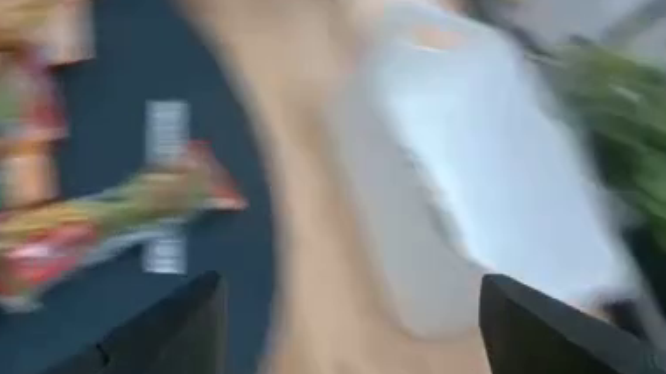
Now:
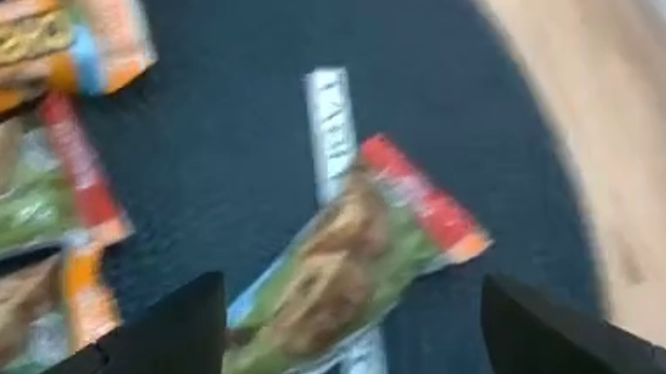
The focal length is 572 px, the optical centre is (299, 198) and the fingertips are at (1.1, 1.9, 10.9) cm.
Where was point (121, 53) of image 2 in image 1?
[74, 45]
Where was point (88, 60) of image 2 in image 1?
[54, 41]
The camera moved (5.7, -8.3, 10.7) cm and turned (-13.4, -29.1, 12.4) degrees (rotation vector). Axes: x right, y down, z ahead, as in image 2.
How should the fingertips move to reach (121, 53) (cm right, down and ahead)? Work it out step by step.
Same point in image 1: (74, 45)
Lens distortion: small
With the camera's turn undone = (74, 45) rotated by (13.4, 29.1, -12.4) degrees = (327, -71)
Parallax in x = 327 - 121 = 206 px
Pixels from centre = 327 - 299 = 28 px
Depth = (focal length × move right - pixels from centre × move ahead) / parallax = (572 × 5.7 - 28 × 10.7) / 206 = (3260.4 - 299.6) / 206 = 2960.8 / 206 = 14.4 cm
Right of the camera = (x - centre x) × depth / focal length = (121 - 299) × 14.4 / 572 = -4.5 cm
Down from the camera = (y - centre y) × depth / focal length = (53 - 198) × 14.4 / 572 = -3.7 cm
From the fingertips = (right, down, depth) - fingertips = (-4.5, -3.7, 14.4) - (1.1, 1.9, 10.9) = (-5.6, -5.6, 3.5) cm
Between the fingers? no
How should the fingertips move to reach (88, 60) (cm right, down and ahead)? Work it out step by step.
Same point in image 1: (54, 41)
Lens distortion: small
With the camera's turn undone = (54, 41) rotated by (13.4, 29.1, -12.4) degrees = (308, -67)
Parallax in x = 308 - 88 = 220 px
Pixels from centre = 308 - 299 = 9 px
Depth = (focal length × move right - pixels from centre × move ahead) / parallax = (572 × 5.7 - 9 × 10.7) / 220 = (3260.4 - 96.3) / 220 = 3164.1 / 220 = 14.4 cm
Right of the camera = (x - centre x) × depth / focal length = (88 - 299) × 14.4 / 572 = -5.3 cm
Down from the camera = (y - centre y) × depth / focal length = (60 - 198) × 14.4 / 572 = -3.5 cm
From the fingertips = (right, down, depth) - fingertips = (-5.3, -3.5, 14.4) - (1.1, 1.9, 10.9) = (-6.4, -5.4, 3.5) cm
Between the fingers? no
